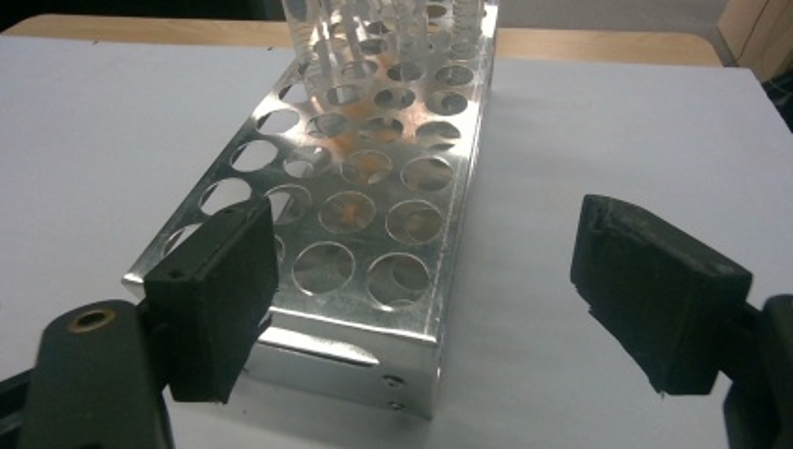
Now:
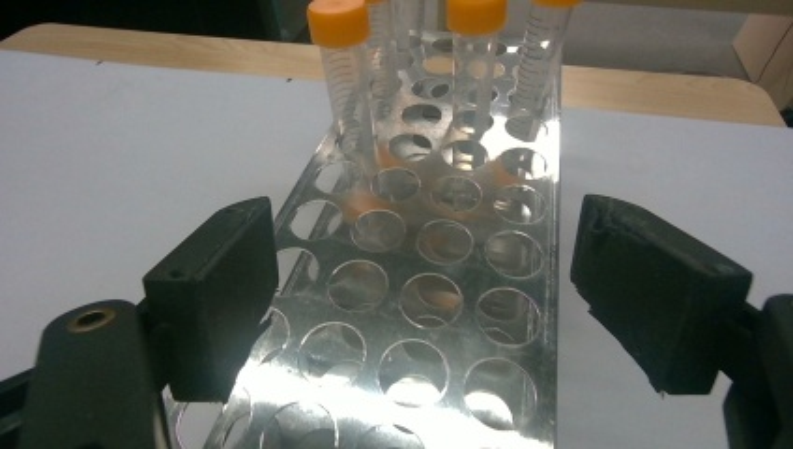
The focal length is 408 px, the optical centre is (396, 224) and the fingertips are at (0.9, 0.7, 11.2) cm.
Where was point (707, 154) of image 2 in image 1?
[645, 90]
